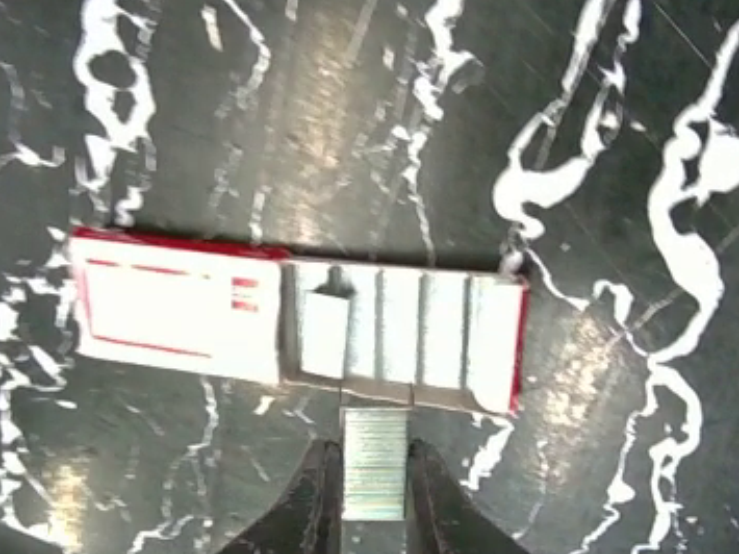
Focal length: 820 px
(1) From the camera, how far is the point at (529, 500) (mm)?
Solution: About 244 millimeters
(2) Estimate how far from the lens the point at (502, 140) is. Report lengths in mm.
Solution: About 220 millimeters
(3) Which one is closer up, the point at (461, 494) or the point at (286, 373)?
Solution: The point at (461, 494)
